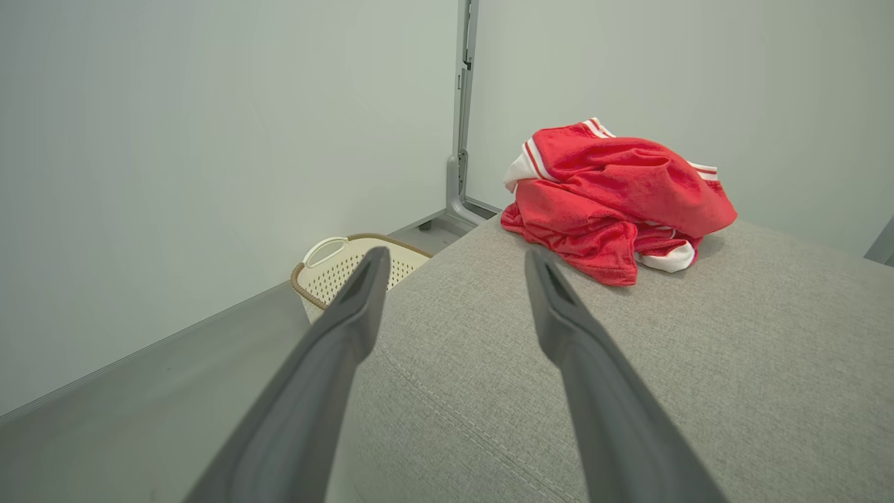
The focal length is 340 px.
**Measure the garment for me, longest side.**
21.3 centimeters.

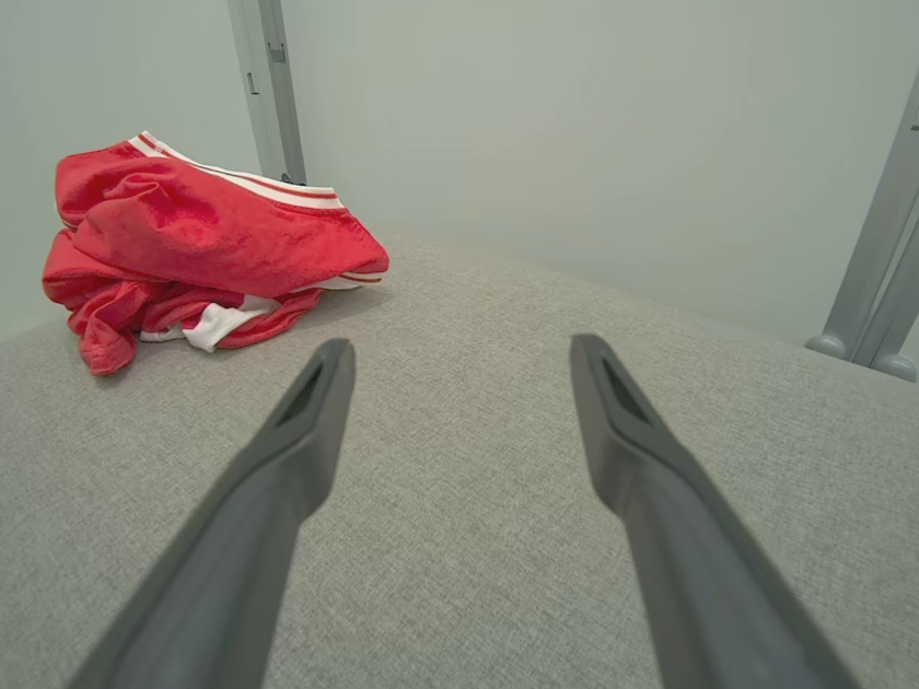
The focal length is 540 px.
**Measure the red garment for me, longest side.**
19.5 centimeters.

